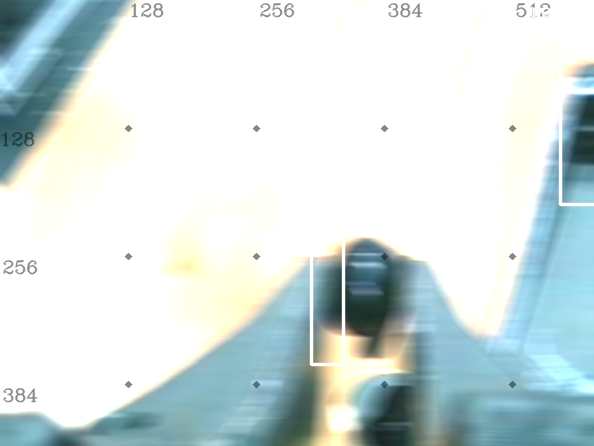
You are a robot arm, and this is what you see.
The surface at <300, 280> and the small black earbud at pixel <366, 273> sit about 1.2 centimetres from each other.
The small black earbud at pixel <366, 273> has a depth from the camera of 13.6 centimetres.
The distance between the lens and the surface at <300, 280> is 13.3 centimetres.
